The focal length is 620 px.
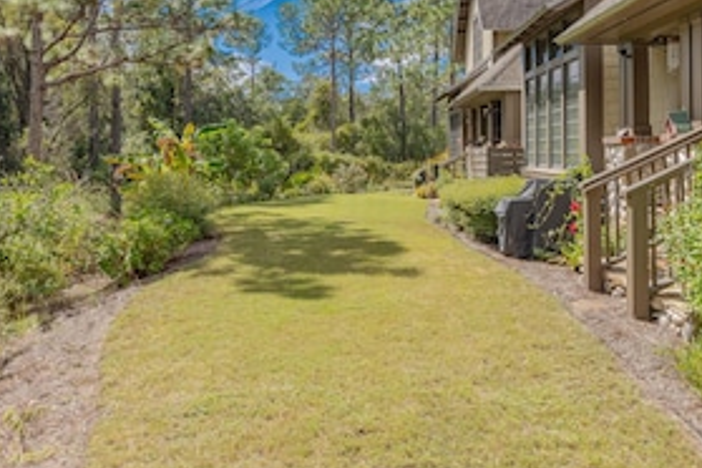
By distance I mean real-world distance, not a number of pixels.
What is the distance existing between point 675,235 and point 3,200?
889 cm

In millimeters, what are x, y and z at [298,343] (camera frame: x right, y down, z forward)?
(-520, 1039, 6433)

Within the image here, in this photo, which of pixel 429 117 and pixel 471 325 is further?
pixel 429 117

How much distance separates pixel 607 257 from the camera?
821 centimetres

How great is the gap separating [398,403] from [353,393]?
1.35ft

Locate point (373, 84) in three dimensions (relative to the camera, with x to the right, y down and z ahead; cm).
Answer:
(171, -1118, 4384)

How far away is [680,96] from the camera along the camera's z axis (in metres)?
9.07

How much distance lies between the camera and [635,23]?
8465 millimetres

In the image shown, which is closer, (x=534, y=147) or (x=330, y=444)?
(x=330, y=444)

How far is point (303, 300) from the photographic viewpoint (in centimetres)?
804

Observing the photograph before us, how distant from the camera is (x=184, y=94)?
32.1m

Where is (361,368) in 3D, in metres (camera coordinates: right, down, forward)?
(0.10, 1.13, 5.66)

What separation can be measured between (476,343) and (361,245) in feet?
18.7

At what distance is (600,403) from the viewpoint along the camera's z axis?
4751 millimetres

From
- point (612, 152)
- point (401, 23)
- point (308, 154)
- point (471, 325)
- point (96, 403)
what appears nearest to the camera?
point (96, 403)

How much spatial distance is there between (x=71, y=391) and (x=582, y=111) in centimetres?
892

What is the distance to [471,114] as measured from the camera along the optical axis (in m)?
26.7

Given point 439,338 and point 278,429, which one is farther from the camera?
point 439,338

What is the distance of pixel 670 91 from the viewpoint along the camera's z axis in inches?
372

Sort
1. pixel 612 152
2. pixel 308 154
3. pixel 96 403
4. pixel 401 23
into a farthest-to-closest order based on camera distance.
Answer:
1. pixel 401 23
2. pixel 308 154
3. pixel 612 152
4. pixel 96 403

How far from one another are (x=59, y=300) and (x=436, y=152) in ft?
97.9

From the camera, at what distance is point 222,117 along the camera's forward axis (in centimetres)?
3536

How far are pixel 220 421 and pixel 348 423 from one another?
0.97 m
